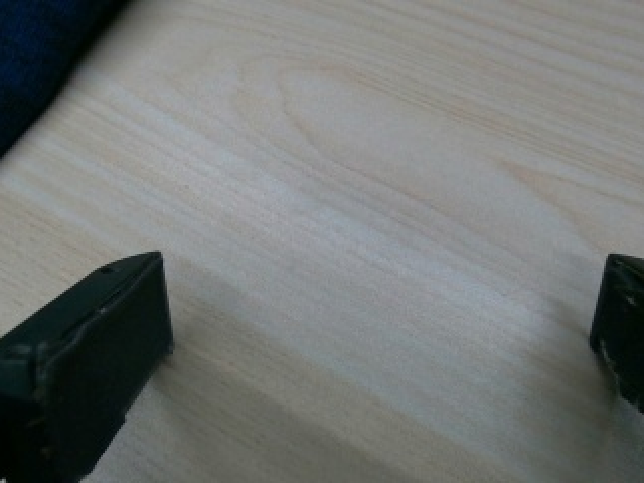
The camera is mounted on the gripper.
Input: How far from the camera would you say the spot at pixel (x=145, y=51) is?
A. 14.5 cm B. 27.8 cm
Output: A.
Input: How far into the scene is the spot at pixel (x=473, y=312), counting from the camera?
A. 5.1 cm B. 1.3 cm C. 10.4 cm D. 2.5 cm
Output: C.
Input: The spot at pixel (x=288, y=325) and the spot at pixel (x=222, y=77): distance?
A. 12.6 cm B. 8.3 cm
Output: B.
